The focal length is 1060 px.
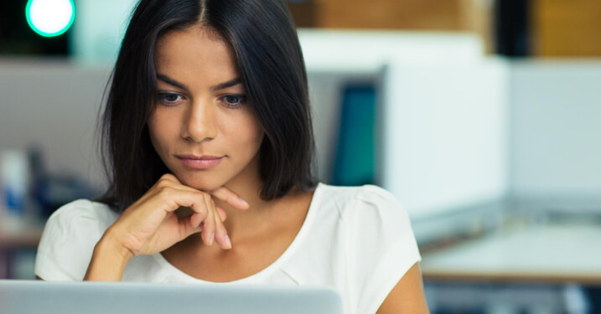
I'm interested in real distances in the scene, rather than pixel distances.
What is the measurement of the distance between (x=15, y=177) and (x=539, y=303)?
1442 mm

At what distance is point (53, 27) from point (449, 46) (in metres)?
7.28

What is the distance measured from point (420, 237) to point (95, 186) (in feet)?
3.37

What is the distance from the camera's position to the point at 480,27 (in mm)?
5655

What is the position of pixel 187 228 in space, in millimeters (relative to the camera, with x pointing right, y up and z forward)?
(-116, -73, 1086)

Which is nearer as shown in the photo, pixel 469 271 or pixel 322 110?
pixel 469 271

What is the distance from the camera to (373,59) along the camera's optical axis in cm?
301

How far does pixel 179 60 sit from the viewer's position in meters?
1.03

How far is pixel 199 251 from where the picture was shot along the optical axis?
1157 mm

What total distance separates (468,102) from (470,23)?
2789 mm

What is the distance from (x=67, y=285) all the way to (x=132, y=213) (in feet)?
1.14

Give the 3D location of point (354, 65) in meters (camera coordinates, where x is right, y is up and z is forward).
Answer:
(0.15, 0.25, 2.88)

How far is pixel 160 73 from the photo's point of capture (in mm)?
1040

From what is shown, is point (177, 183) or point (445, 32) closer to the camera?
point (177, 183)

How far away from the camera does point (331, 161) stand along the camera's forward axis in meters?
2.71

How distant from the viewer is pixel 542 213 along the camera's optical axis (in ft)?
9.97

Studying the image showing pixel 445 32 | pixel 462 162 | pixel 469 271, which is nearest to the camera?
pixel 469 271

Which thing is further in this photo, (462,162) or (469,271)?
(462,162)

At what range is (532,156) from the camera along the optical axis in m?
3.00

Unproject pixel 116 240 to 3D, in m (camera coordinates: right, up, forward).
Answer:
(-0.18, -0.08, 1.05)

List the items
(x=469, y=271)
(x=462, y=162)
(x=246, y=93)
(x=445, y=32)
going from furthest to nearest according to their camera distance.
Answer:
(x=445, y=32) > (x=462, y=162) > (x=469, y=271) > (x=246, y=93)

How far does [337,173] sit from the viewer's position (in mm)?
2605

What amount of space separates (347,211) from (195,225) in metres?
0.17
